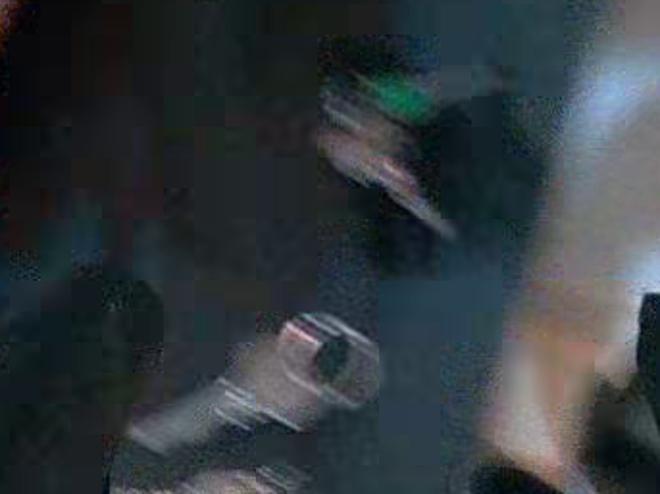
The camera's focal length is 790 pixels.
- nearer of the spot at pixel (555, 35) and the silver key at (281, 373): the silver key at (281, 373)
